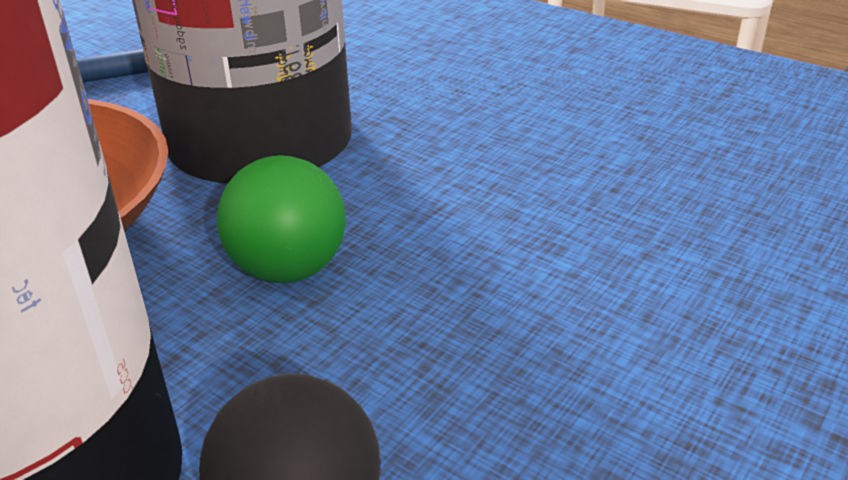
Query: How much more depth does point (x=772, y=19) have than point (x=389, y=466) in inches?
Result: 98.1
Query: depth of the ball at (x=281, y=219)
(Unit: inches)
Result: 9.9
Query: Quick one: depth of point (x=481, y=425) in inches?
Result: 8.9
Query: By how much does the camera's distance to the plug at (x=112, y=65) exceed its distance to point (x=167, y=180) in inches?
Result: 2.7
